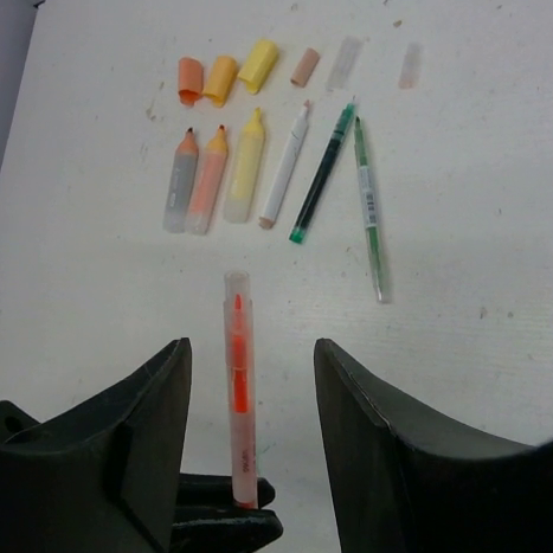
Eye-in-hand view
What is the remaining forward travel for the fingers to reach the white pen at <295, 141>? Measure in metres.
0.246 m
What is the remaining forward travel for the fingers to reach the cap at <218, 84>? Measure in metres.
0.331 m
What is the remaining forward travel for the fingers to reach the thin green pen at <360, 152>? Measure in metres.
0.212 m
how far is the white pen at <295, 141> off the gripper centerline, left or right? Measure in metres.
0.033 m to the right
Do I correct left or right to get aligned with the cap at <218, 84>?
Left
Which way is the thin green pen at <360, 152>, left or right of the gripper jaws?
Right
